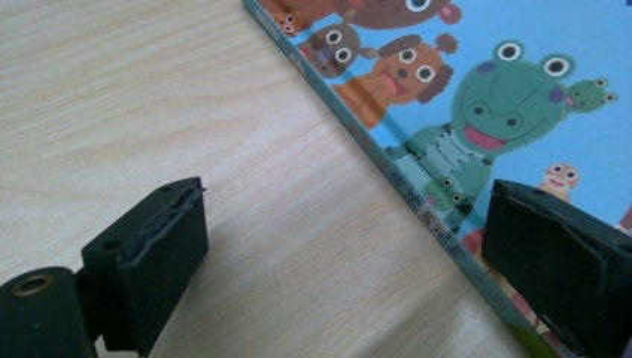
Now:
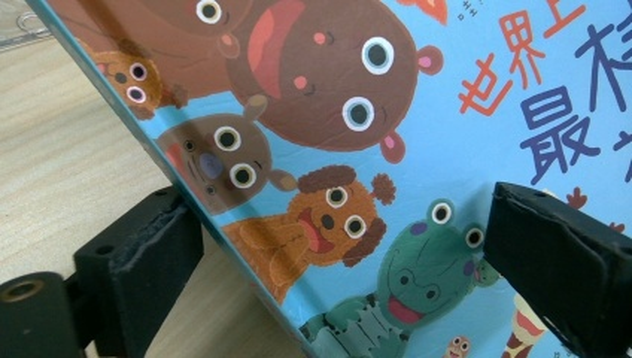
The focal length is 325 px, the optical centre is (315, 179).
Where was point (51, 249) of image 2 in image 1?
[144, 118]
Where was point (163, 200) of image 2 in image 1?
on the gripper
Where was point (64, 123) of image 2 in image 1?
[165, 18]
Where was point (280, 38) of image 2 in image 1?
out of view
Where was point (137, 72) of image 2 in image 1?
moved
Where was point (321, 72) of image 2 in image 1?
out of view
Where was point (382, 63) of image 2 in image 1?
out of view
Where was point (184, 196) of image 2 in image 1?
on the gripper
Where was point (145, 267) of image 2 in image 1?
on the gripper
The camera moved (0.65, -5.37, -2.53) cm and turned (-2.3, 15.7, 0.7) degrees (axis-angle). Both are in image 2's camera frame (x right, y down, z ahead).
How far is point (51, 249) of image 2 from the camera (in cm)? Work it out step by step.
Same point in image 1: (144, 118)
Lens distortion: small
Without the rotation = (144, 118) rotated by (2.3, -15.7, -0.7) degrees = (3, 92)
Disparity in y = 92 - 249 = -157 px
Pixels from centre = 92 - 179 = -87 px
Depth = (focal length × move down - pixels from centre × move ahead) / disparity = (325 × (-5.37) - (-87) × (-2.53)) / (-157) = (-1745.25 - 220.11) / (-157) = -1965.36 / (-157) = 12.5 cm
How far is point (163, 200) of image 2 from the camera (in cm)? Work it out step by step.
Same point in image 1: it moves with the camera, so can't triangulate
Estimated depth ≈ 7.9 cm
